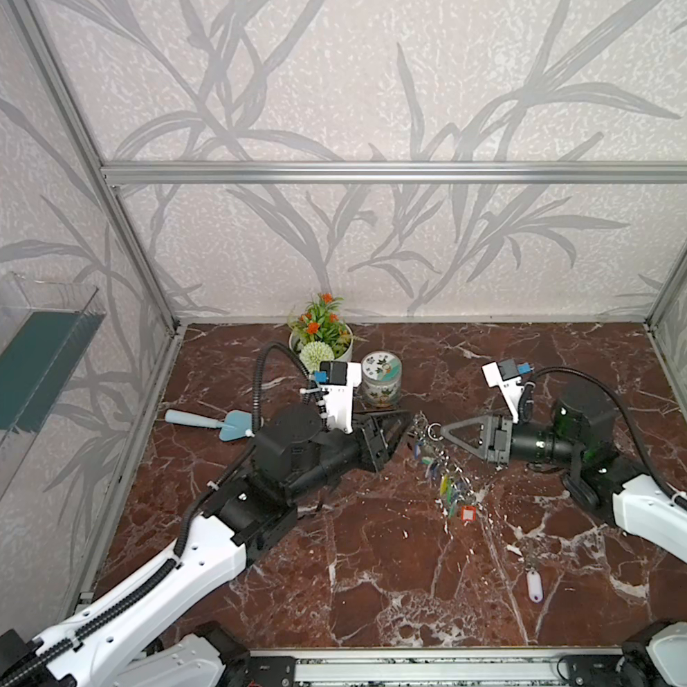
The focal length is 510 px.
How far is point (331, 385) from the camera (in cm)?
63.9
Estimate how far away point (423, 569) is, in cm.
86.4
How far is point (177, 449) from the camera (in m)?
1.020
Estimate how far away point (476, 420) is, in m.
0.718
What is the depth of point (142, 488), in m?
0.962
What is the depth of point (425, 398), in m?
1.097
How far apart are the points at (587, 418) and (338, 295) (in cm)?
75.7
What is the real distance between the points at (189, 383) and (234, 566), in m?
0.686
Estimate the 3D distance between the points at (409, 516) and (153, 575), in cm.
52.5
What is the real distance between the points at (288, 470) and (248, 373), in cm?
62.7
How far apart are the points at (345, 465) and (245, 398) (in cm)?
53.3
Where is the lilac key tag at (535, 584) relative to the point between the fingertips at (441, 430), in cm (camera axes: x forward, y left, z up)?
10.6, -16.6, -27.0
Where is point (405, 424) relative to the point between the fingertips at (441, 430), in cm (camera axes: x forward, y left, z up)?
-4.4, 5.4, 1.4
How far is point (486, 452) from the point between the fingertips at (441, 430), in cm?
7.4
